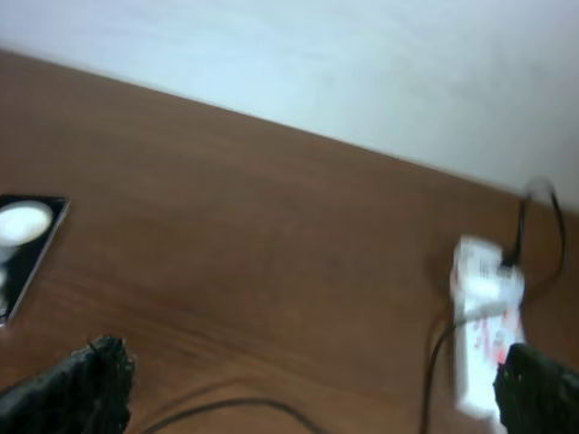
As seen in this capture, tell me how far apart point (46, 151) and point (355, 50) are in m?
0.439

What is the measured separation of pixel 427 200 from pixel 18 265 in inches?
19.10

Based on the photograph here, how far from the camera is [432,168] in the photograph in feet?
2.005

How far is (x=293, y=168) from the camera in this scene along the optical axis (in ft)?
1.854

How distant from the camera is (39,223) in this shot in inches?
16.89

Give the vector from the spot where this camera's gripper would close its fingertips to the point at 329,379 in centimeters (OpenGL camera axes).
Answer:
(2.9, -10.7, -24.6)

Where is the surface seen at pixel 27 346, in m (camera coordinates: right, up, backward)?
(-0.215, -0.107, -0.337)

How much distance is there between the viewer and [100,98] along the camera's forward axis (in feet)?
2.112

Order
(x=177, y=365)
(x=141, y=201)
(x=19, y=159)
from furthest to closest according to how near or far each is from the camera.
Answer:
(x=19, y=159)
(x=141, y=201)
(x=177, y=365)

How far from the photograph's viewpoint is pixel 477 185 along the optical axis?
1.937ft

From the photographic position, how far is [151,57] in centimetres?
65.3

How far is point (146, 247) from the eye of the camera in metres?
0.427

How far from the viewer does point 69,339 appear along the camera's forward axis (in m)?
0.345

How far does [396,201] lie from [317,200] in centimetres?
11.2

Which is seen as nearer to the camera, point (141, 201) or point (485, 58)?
point (141, 201)

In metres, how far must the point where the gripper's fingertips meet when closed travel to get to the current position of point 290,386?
0.262

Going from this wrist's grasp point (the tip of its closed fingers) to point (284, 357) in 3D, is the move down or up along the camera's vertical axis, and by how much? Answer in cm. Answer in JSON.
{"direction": "down", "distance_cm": 9.1}

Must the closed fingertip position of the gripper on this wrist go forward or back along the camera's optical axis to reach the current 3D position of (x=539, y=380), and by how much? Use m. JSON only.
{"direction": "back", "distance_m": 0.019}

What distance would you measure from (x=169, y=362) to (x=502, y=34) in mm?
548

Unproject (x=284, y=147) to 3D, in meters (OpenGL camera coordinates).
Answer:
(-0.007, 0.106, -0.602)

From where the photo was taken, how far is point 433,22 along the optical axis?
50.6 centimetres

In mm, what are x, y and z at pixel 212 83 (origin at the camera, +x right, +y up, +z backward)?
(-125, 219, -653)

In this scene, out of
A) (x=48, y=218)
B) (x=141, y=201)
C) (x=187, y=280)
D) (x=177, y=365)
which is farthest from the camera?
(x=141, y=201)

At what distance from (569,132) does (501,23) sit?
0.196m

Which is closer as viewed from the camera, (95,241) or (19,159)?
(95,241)

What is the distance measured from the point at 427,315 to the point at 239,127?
40.4 cm

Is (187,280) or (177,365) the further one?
(187,280)
